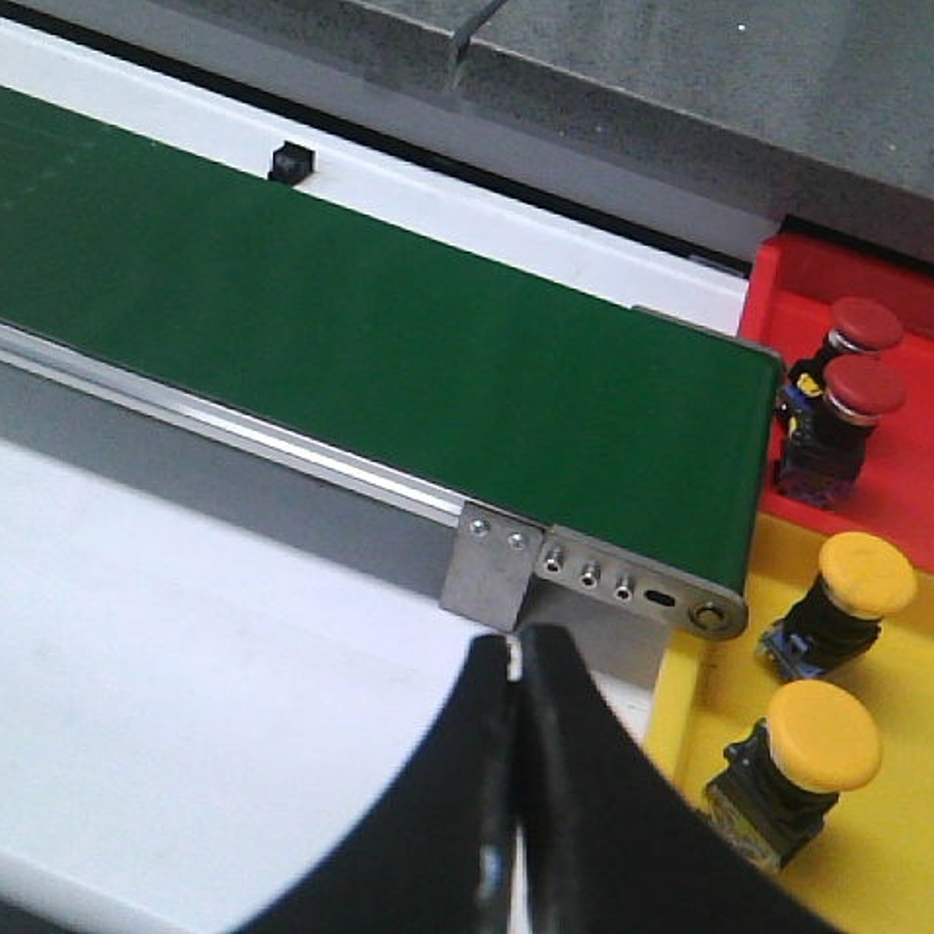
Would `dist(the red button at pixel 866,324) < dist(the yellow button at pixel 823,738)` evaluate to true, with dist measured from the camera? -> no
If the photo were flipped vertically, which side would the yellow button at pixel 823,738 be on, left or right? -> right
Suppose the image is mirrored across its vertical midline. Is the yellow button at pixel 823,738 then left or right of centre? -> left
